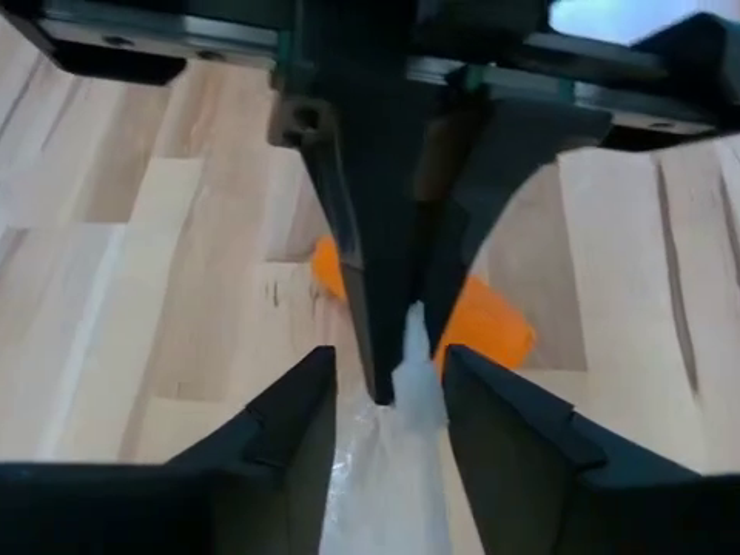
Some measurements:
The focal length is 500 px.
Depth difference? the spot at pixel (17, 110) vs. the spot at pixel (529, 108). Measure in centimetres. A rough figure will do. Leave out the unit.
26
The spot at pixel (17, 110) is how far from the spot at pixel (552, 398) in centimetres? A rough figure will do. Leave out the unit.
44
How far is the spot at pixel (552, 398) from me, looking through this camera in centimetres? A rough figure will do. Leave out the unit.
8
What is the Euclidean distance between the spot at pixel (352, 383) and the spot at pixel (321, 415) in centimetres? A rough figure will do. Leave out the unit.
18
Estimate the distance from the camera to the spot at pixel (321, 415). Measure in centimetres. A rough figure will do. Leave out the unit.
8
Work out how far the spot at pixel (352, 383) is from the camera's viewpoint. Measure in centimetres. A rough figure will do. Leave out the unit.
25
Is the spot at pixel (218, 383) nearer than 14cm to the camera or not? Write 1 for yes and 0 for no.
0
